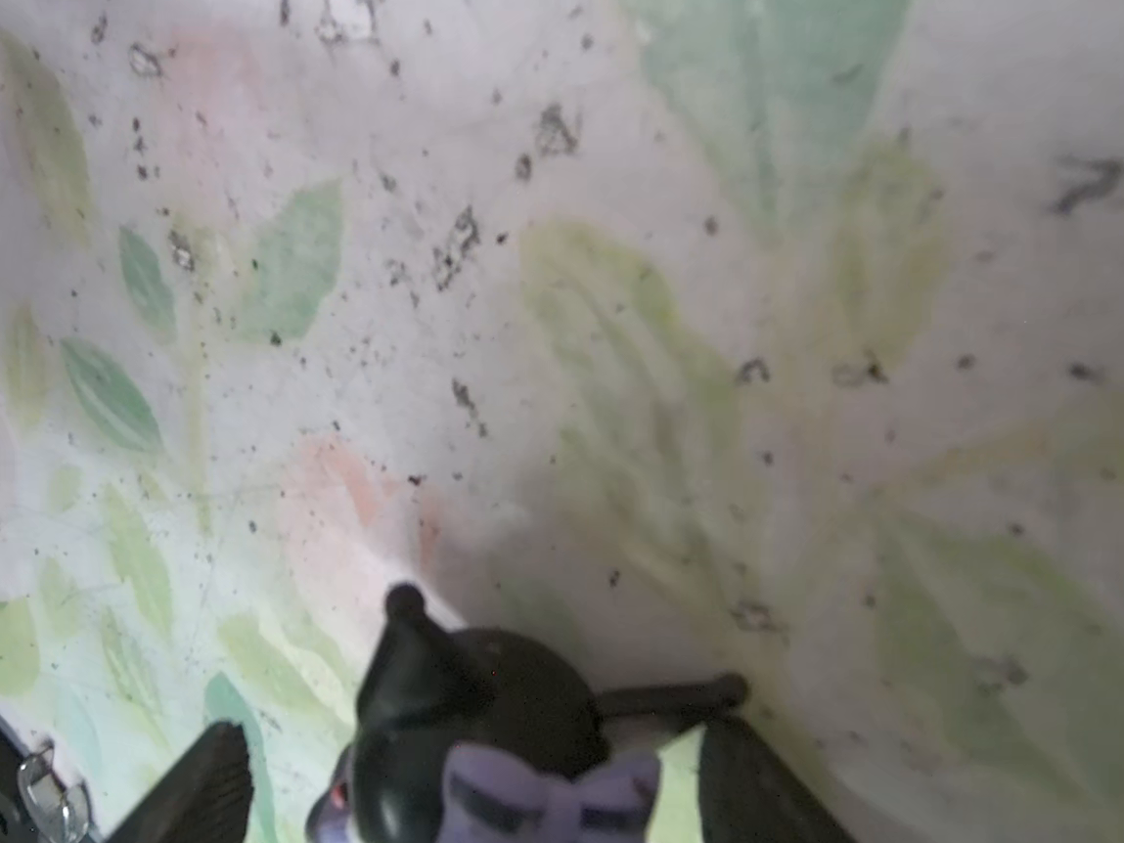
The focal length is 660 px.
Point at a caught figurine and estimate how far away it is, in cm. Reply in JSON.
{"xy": [483, 797], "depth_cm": 7.7}
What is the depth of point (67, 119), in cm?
13.6
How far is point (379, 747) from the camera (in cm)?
8.7
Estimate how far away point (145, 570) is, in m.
0.16
